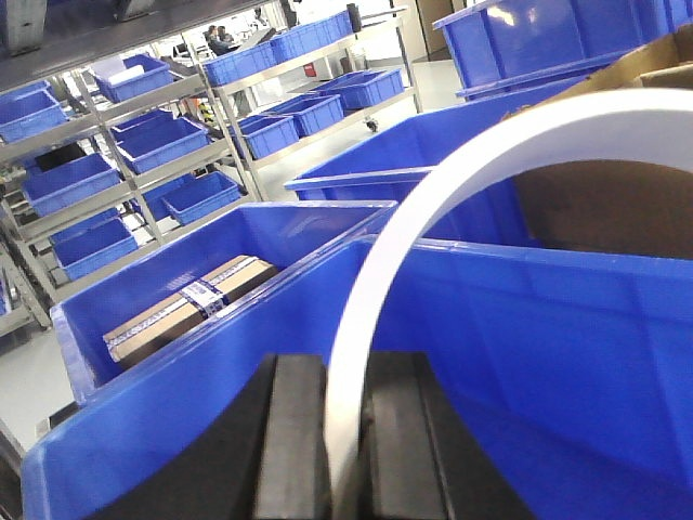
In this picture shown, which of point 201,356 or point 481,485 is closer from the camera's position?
point 481,485

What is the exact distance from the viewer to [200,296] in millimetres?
813

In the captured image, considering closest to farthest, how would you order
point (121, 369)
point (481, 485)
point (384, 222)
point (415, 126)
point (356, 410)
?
1. point (481, 485)
2. point (356, 410)
3. point (384, 222)
4. point (121, 369)
5. point (415, 126)

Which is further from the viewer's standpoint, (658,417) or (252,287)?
(252,287)

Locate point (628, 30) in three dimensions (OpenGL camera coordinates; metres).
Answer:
(0.489, 0.353, -0.899)

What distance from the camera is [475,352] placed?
1.445 feet

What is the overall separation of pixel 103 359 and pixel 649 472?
0.68 m

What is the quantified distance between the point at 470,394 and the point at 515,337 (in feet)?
0.36

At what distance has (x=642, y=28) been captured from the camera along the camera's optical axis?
88.3 centimetres

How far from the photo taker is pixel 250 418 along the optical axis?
0.09m

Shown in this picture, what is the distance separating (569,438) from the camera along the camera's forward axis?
39.7cm

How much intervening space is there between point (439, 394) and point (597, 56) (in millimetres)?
1026

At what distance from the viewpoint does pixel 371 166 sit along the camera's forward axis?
101.9cm

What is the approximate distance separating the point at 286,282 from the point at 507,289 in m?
0.20

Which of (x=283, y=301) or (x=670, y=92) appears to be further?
(x=283, y=301)

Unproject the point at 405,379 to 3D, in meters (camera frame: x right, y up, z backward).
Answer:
(0.013, -0.026, -0.099)

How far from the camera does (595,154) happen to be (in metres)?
0.14

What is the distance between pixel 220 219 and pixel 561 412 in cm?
64.3

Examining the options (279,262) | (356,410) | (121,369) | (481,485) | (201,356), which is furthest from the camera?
(279,262)

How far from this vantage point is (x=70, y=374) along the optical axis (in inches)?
19.90

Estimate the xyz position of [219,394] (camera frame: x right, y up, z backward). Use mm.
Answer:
(-99, -131, -459)

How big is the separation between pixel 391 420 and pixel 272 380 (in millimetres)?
25

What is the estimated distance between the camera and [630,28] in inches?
35.24
